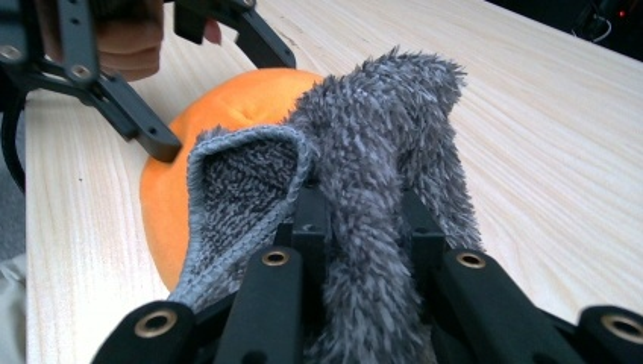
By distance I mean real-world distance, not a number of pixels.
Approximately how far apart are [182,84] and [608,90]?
0.427 metres

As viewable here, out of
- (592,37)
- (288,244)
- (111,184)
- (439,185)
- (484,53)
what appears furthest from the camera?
(592,37)

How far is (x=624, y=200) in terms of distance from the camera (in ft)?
0.757

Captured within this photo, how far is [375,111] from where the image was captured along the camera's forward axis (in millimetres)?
88

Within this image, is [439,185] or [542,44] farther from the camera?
[542,44]

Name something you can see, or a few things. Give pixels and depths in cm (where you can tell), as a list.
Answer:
- round orange plush ball [228, 102]
- grey fuzzy cloth [378, 114]: 8.8 cm

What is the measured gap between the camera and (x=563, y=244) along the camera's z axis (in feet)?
0.667

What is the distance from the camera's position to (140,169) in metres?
0.235

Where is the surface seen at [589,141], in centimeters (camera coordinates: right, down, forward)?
(22.5, -3.4, 27.5)

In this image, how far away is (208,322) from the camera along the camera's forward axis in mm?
64

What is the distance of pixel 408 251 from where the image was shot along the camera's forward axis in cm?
7.4

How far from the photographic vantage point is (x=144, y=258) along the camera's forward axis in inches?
7.36

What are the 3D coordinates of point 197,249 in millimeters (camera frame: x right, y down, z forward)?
(-35, 19, 94)

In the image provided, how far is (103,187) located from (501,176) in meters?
0.282

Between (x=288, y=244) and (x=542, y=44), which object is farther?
(x=542, y=44)

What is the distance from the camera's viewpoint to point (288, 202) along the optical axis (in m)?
0.092

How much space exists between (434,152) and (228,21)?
0.145 meters
